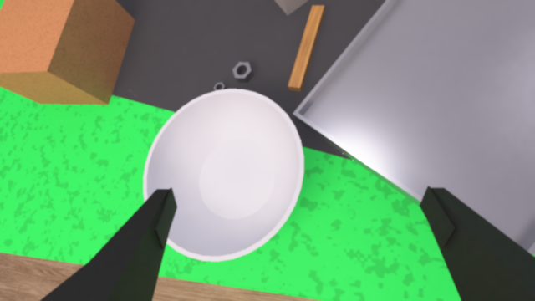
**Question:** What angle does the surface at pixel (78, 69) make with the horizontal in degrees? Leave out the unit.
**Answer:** 90

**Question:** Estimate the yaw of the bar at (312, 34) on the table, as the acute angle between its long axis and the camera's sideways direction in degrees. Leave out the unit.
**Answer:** 73

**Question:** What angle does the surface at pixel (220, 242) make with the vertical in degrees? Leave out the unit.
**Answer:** 37

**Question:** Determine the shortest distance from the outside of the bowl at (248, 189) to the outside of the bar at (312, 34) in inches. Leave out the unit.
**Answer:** 1.4

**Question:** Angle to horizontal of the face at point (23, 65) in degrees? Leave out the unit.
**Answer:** 0

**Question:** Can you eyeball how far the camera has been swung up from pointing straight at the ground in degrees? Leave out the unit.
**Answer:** 24

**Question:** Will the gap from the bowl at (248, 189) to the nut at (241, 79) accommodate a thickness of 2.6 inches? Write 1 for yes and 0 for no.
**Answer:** 0

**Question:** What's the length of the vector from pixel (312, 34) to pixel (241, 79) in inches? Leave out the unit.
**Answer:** 2.8

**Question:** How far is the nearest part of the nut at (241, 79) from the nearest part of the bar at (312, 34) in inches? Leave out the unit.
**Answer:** 1.4

